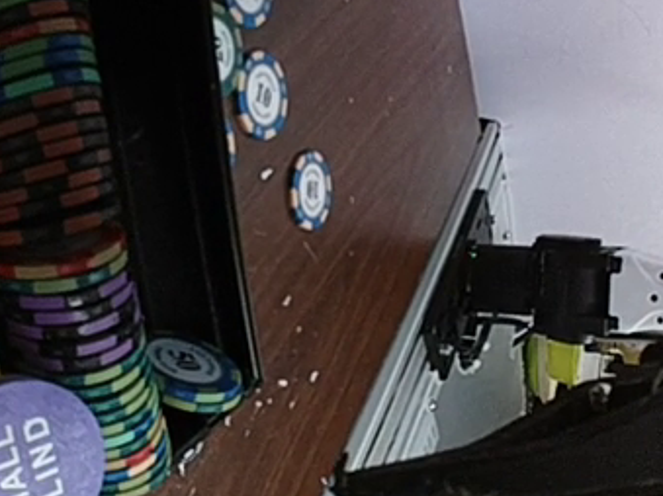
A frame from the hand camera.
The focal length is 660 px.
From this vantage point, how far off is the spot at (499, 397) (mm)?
780mm from the camera.
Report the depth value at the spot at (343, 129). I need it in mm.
Close to 371mm.
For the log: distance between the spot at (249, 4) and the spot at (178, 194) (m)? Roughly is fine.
Straight line: 0.11m.
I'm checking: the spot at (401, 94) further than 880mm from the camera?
Nope
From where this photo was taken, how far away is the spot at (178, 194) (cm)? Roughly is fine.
Roughly 22cm.
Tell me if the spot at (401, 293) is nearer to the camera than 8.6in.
Nope
